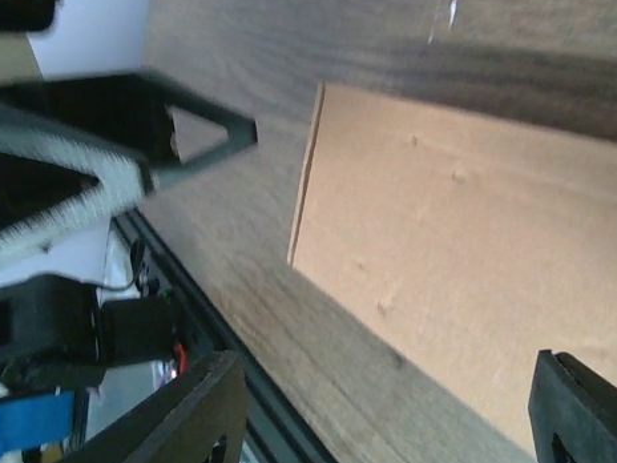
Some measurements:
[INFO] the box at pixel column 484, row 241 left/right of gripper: right
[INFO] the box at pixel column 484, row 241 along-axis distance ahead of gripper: 73 millimeters
